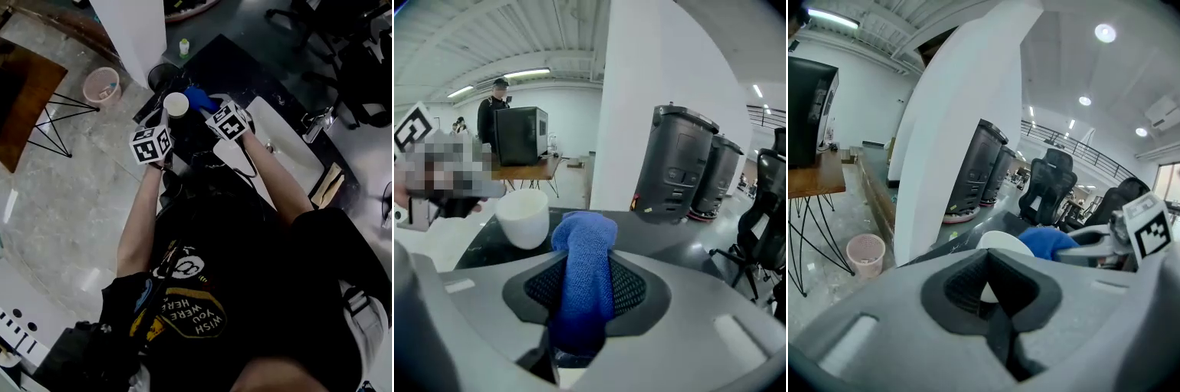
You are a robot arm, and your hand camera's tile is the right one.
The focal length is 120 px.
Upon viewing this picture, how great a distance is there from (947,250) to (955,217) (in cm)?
100.9

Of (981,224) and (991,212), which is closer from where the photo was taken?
(981,224)

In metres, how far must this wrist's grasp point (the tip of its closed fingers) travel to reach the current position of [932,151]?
0.489

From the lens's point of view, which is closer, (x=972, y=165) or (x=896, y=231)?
(x=896, y=231)

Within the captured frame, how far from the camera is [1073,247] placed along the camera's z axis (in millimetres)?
151

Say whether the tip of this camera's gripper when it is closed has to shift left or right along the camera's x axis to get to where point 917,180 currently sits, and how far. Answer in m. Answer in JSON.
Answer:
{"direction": "left", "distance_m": 0.328}

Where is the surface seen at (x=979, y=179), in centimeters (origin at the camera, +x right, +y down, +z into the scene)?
(-5.2, -17.0, 118.0)

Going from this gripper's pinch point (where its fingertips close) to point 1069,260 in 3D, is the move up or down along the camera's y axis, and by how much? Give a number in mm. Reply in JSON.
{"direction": "down", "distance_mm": 50}

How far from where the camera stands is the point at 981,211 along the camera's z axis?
1.808 m

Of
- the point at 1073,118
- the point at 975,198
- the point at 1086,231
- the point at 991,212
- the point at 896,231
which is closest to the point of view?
the point at 1086,231

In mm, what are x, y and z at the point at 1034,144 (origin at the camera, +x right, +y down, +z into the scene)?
(2683, -2784, 5574)

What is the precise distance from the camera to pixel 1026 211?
51.16 inches

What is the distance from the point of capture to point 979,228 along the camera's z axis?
303 mm

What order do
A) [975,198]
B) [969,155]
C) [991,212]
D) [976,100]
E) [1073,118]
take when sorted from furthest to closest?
1. [1073,118]
2. [991,212]
3. [975,198]
4. [969,155]
5. [976,100]

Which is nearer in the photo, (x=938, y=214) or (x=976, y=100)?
(x=976, y=100)

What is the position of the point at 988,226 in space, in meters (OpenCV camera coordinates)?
(0.014, 0.090, 0.334)

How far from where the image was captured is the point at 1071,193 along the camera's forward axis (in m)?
2.255

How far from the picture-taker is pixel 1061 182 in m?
1.001

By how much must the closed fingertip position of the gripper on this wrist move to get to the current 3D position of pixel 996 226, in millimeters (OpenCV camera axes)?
(28, 44, 245)

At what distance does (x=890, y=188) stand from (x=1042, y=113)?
284.31 inches

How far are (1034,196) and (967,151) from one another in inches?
34.13

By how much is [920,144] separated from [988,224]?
47.8 cm

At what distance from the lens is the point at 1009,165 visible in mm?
2046

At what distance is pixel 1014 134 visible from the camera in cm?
329.5

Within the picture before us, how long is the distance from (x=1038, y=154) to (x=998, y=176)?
4.878 meters

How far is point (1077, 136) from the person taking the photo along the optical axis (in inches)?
197.31

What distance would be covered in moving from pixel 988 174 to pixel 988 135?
1.507ft
